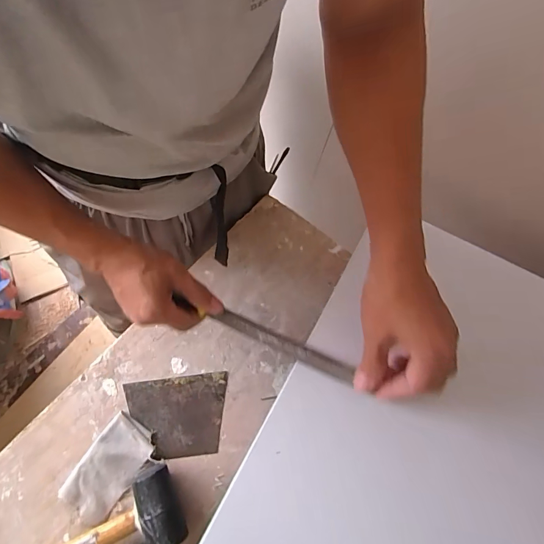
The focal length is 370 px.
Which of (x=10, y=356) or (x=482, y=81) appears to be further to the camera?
(x=10, y=356)

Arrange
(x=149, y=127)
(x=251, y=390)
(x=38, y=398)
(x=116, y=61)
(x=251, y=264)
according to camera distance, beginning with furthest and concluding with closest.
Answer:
1. (x=38, y=398)
2. (x=251, y=264)
3. (x=251, y=390)
4. (x=149, y=127)
5. (x=116, y=61)

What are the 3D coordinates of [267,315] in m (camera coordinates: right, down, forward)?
(-0.013, 0.062, 0.576)

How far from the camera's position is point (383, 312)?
1.269 ft

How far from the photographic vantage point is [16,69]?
0.202 m

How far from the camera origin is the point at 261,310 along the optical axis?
0.578 m

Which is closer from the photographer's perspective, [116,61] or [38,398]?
[116,61]

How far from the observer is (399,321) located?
0.373 meters

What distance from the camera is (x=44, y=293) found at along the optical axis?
129.2cm

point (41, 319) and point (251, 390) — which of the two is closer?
point (251, 390)

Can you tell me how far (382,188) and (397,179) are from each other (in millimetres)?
16

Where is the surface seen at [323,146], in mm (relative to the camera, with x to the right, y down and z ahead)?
(88, -237, 678)

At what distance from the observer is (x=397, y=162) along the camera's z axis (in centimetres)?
36.8

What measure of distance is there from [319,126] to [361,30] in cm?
31.7

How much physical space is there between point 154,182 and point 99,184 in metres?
0.061

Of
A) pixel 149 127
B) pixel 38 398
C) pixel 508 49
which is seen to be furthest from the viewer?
pixel 38 398

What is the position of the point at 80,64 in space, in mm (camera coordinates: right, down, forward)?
(-127, -138, 213)

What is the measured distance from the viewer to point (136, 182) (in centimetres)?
37.7

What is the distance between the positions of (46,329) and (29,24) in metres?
1.325

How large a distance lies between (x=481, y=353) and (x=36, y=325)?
1348 mm

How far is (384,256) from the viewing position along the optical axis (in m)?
0.386

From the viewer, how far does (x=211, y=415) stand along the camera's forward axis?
0.517 meters

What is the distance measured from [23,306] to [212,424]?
112.7 cm
